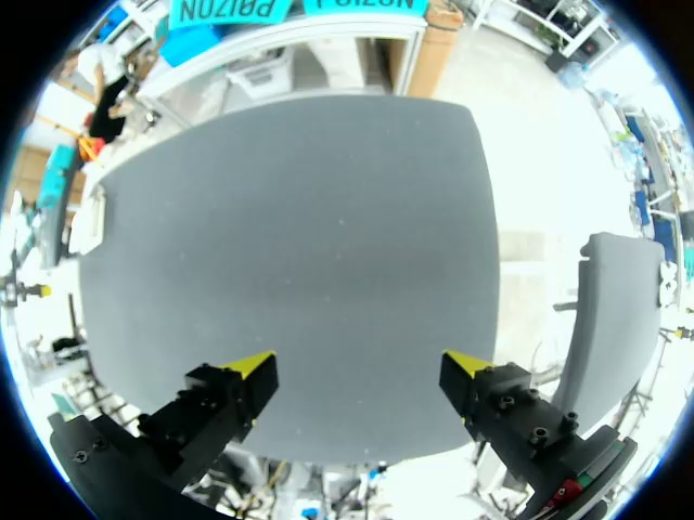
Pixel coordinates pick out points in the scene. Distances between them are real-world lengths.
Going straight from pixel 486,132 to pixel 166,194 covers 1564 millimeters.
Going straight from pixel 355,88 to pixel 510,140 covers 1021 millimeters.
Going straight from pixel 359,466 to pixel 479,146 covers 650 millimeters.
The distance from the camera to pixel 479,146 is 326 millimeters.
